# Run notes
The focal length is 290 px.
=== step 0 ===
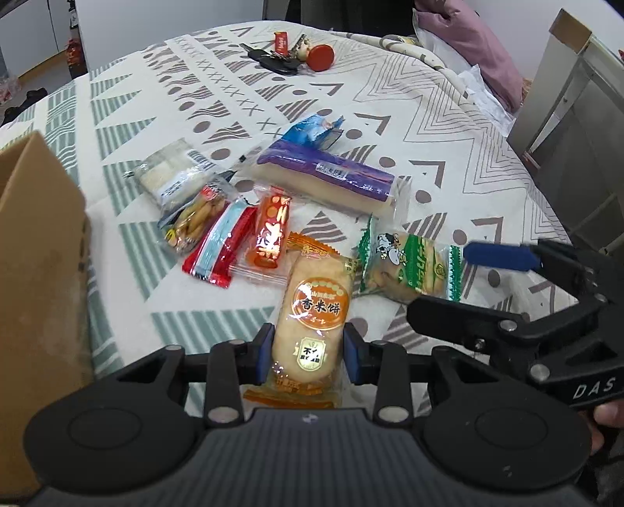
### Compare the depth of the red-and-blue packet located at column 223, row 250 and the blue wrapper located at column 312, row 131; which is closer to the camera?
Should be the red-and-blue packet.

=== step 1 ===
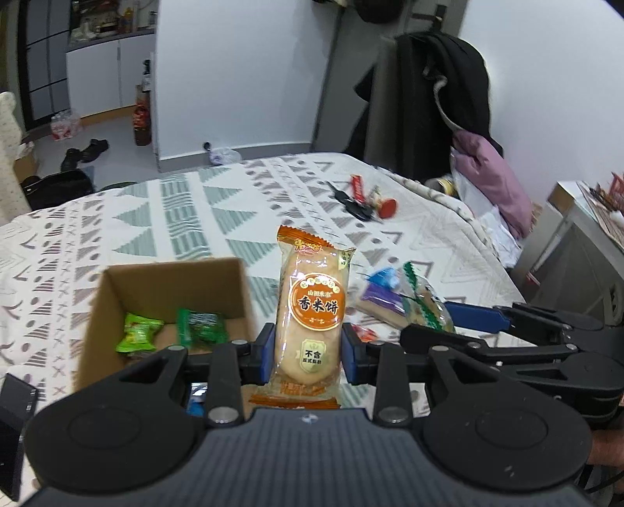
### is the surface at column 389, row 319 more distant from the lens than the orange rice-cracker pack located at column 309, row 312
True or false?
True

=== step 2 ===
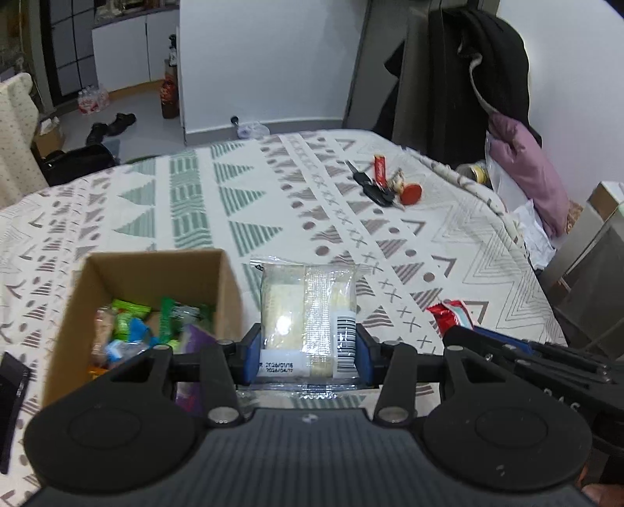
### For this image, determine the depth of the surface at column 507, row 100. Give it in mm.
It's roughly 523 mm from the lens.

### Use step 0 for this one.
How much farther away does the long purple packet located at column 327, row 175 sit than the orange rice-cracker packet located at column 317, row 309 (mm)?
By about 59 mm.

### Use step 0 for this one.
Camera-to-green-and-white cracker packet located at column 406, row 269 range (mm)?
Around 176 mm.

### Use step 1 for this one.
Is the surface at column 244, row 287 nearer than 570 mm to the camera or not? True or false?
True

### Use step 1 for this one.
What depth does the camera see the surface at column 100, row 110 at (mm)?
About 1807 mm from the camera.

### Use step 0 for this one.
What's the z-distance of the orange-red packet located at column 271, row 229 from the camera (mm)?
174 mm or so.

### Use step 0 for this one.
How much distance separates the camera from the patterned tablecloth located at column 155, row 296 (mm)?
171 mm, roughly.

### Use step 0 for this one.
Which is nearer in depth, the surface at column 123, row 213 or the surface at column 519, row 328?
The surface at column 519, row 328, it seems.

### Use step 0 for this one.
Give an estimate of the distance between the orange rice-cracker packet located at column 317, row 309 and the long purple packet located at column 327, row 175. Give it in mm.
The distance is about 105 mm.

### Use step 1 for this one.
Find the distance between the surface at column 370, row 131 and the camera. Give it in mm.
I'd say 719 mm.

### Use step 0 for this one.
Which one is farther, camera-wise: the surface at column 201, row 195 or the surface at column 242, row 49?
The surface at column 242, row 49 sits farther back.

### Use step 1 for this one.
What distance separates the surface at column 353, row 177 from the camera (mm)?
It's 609 mm away.

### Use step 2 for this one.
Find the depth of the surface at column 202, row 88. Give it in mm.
Looks like 1197 mm.

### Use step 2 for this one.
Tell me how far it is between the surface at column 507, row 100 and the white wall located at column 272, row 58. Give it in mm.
It comes to 1135 mm.

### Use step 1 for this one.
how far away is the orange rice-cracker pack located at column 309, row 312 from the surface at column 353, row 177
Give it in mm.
Just about 514 mm.

